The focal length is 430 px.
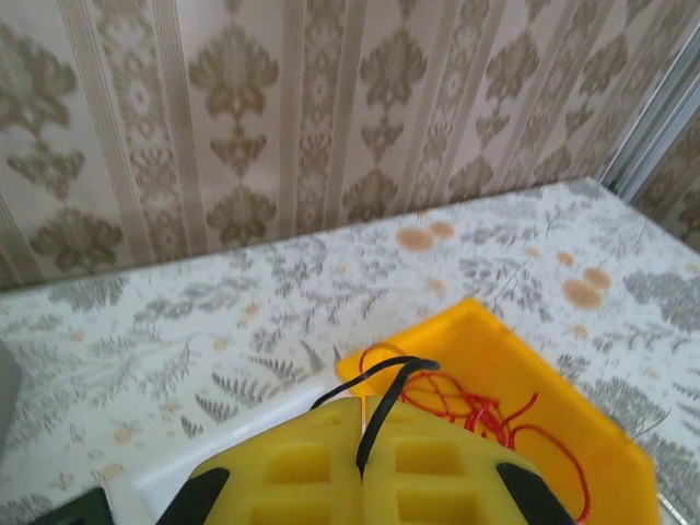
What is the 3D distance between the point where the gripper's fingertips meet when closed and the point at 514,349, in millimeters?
212

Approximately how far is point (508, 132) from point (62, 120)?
0.44m

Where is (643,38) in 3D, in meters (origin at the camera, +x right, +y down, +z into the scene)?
(0.334, -0.259, 0.486)

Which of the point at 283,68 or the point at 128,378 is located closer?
the point at 128,378

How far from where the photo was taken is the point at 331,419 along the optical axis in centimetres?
8.2

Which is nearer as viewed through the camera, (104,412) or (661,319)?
(104,412)

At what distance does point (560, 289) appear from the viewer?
0.44 m

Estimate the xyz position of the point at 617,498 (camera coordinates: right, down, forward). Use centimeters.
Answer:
(15.4, 13.7, 24.6)

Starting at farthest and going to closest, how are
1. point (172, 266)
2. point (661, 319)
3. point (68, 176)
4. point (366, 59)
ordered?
point (661, 319) → point (172, 266) → point (366, 59) → point (68, 176)

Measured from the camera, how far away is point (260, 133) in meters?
0.37

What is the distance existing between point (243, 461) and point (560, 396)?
246 mm

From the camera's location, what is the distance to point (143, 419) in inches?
11.28

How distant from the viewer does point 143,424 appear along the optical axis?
28.4 centimetres

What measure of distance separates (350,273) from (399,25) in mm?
222

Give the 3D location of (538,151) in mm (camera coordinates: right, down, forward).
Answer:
(238, -144, 544)

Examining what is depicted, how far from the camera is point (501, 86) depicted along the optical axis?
1.463 ft

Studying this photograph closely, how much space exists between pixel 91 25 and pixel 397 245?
313 mm

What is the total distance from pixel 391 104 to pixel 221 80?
15.9 centimetres

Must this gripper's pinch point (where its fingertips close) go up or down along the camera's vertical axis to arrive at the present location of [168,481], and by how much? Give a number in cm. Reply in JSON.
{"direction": "down", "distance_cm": 6.9}

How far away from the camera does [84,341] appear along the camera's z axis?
1.055 ft

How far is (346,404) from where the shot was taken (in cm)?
8.6

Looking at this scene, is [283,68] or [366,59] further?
[366,59]

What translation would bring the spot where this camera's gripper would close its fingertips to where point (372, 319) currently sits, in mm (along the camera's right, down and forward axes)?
(15, 16, 283)

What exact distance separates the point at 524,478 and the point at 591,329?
402mm

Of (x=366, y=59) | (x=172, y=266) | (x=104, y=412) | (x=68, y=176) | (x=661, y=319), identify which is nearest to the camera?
(x=104, y=412)

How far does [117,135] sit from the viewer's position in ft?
1.05

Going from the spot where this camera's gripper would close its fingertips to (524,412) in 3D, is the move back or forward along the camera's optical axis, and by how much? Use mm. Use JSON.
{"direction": "forward", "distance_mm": 190}
